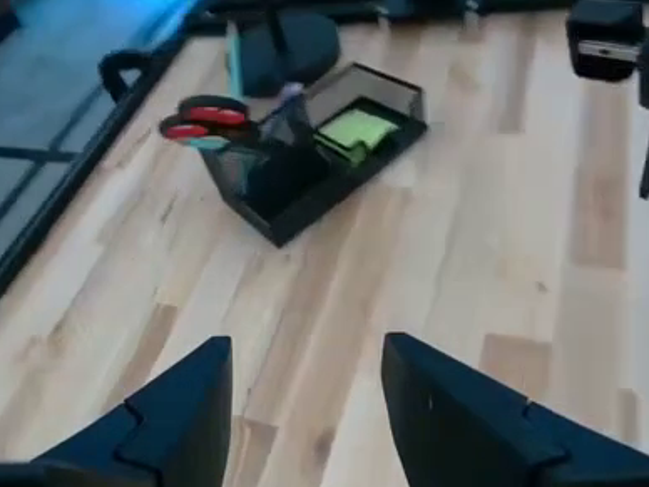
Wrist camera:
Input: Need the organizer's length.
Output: 0.233 m
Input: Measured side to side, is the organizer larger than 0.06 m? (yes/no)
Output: yes
